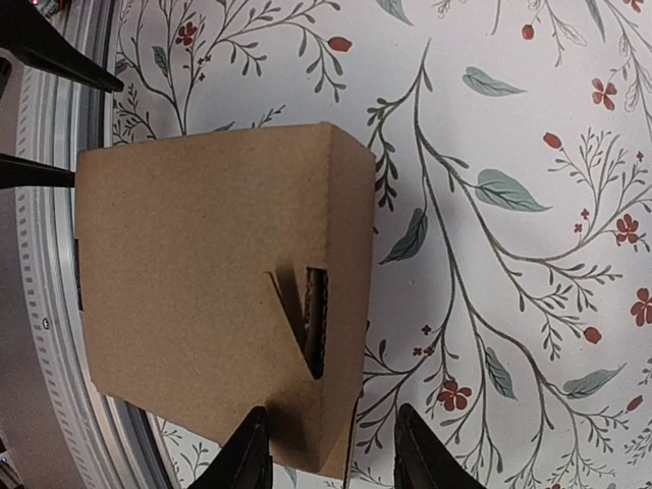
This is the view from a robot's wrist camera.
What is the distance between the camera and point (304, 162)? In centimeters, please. Roughly 8.4 cm.
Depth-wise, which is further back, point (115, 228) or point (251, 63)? The farther one is point (251, 63).
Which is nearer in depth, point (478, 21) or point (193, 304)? Point (193, 304) is closer.
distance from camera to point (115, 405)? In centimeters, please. Maybe 21.0 cm.
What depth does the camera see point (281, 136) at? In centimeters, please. It's 8.4 cm away.
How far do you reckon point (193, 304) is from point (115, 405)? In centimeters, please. Roughly 19.7 cm.
